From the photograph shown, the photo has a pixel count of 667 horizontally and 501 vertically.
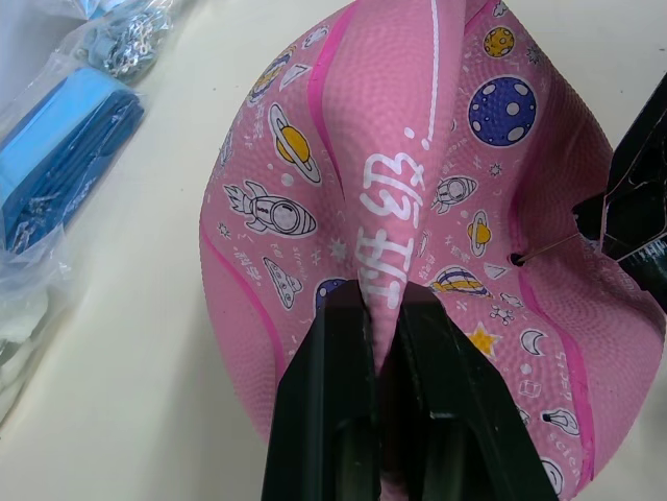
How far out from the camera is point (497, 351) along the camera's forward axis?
109 millimetres

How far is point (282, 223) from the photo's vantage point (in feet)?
0.386

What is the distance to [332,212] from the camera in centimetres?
10.6

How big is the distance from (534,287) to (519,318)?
3.1cm

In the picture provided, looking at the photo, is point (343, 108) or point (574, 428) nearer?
point (343, 108)

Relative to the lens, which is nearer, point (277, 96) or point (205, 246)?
point (277, 96)

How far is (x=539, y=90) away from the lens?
5.68 inches

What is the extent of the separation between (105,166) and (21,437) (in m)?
0.238

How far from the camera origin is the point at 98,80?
393mm

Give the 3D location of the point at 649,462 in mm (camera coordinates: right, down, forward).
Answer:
(120, 81, 154)

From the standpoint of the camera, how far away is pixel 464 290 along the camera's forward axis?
0.469 ft

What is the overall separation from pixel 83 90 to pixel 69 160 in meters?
0.075

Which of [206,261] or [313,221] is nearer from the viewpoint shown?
[313,221]

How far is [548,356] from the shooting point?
112 millimetres

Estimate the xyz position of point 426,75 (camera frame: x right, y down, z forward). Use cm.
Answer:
(1.9, -3.5, 8.2)

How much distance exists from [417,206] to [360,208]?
1.0 cm

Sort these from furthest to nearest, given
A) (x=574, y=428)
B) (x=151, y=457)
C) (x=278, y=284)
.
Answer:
(x=151, y=457) → (x=278, y=284) → (x=574, y=428)

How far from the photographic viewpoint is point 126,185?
0.370 metres

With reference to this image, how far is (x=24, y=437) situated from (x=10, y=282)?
11.5cm

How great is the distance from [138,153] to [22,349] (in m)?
0.191

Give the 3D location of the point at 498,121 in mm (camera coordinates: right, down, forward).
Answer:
(59, -46, 146)

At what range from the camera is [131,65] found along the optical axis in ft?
1.426

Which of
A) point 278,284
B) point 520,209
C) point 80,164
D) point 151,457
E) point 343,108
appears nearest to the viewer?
point 343,108
